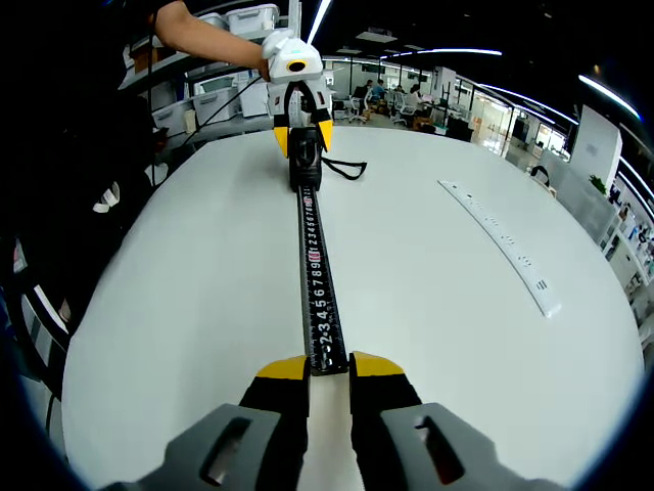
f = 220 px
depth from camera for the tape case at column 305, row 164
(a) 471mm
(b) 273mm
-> (b) 273mm
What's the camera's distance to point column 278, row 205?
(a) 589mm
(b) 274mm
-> (b) 274mm
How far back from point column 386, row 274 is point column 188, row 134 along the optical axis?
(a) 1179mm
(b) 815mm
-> (b) 815mm
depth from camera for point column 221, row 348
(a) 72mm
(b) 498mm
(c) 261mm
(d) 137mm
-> (d) 137mm
